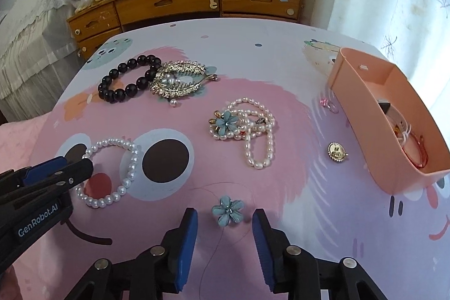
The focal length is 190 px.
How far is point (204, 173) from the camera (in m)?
0.149
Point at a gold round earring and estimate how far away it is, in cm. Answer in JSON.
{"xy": [337, 152], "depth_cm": 15.3}
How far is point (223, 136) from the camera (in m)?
0.159
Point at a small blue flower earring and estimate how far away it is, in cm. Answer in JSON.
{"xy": [227, 210], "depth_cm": 13.3}
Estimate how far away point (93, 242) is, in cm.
12.2
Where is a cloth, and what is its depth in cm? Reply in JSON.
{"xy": [210, 265], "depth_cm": 11.6}
